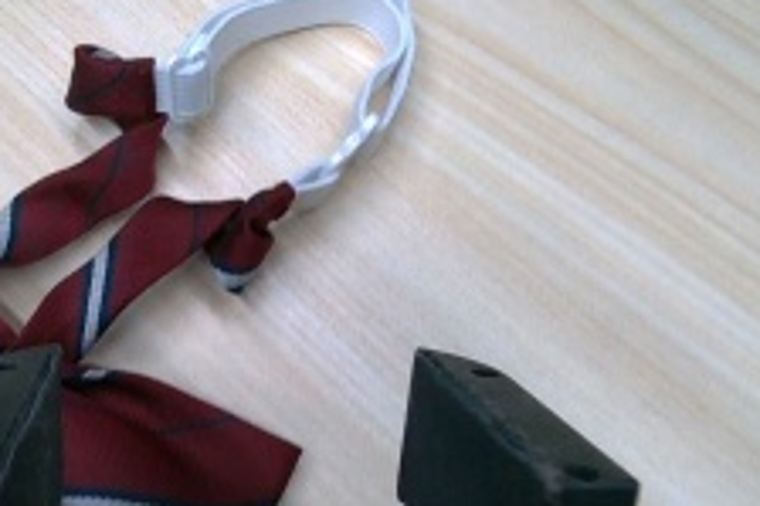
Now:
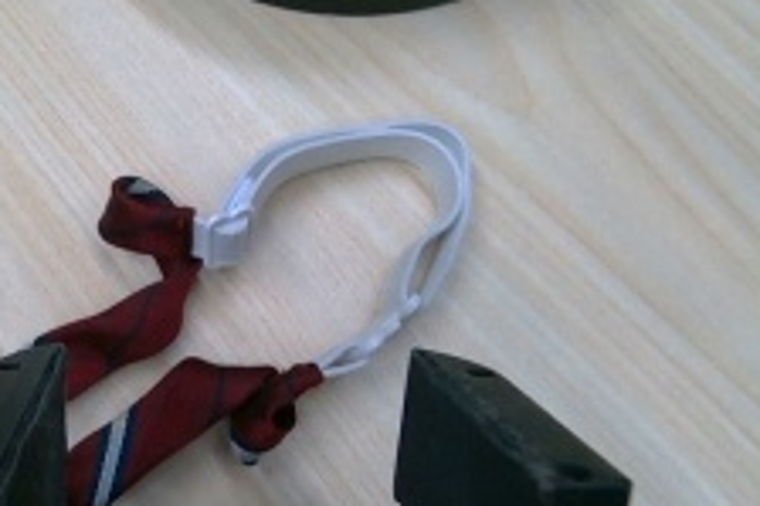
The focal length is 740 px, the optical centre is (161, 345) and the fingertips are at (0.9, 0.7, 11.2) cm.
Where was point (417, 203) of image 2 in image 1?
[365, 58]
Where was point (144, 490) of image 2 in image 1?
[130, 321]
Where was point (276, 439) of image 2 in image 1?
[257, 259]
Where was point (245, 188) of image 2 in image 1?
[199, 39]
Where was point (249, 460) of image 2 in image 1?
[234, 285]
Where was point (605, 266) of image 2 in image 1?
[551, 90]
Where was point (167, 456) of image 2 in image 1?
[148, 287]
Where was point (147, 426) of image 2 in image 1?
[126, 264]
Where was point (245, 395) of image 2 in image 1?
[219, 224]
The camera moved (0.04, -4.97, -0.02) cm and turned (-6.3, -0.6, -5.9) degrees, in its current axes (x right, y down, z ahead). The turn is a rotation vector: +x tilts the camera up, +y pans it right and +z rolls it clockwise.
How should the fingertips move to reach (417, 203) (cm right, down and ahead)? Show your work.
In image 1: (365, 58)
Lens distortion: small
Without the rotation = (365, 58) rotated by (6.3, 0.6, 5.9) degrees = (418, -16)
Disparity in y = -16 - 203 = -219 px
Pixels from centre = -16 - 345 = -361 px
Depth = (focal length * move down - pixels from centre * move ahead) / disparity = (740 * (-4.97) - (-361) * (-0.02)) / (-219) = (-3677.8 - 7.22) / (-219) = -3685.02 / (-219) = 16.8 cm
Right of the camera = (x - centre x) * depth / focal length = (417 - 161) * 16.8 / 740 = 5.8 cm
Down from the camera = (y - centre y) * depth / focal length = (203 - 345) * 16.8 / 740 = -3.2 cm
From the fingertips = (right, down, depth) - fingertips = (5.8, -3.2, 16.8) - (0.9, 0.7, 11.2) = (4.9, -3.9, 5.6) cm
Would the fingertips close on that exact spot? no
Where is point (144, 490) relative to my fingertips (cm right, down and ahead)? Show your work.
In image 1: (130, 321)
Lens distortion: small
Without the rotation = (130, 321) rotated by (6.3, 0.6, 5.9) degrees = (144, 236)
Disparity in y = 236 - 490 = -254 px
Pixels from centre = 236 - 345 = -109 px
Depth = (focal length * move down - pixels from centre * move ahead) / disparity = (740 * (-4.97) - (-109) * (-0.02)) / (-254) = (-3677.8 - 2.18) / (-254) = -3679.98 / (-254) = 14.5 cm
Right of the camera = (x - centre x) * depth / focal length = (144 - 161) * 14.5 / 740 = -0.3 cm
Down from the camera = (y - centre y) * depth / focal length = (490 - 345) * 14.5 / 740 = 2.8 cm
From the fingertips = (right, down, depth) - fingertips = (-0.3, 2.8, 14.5) - (0.9, 0.7, 11.2) = (-1.2, 2.1, 3.3) cm
Would the fingertips close on that exact spot? no
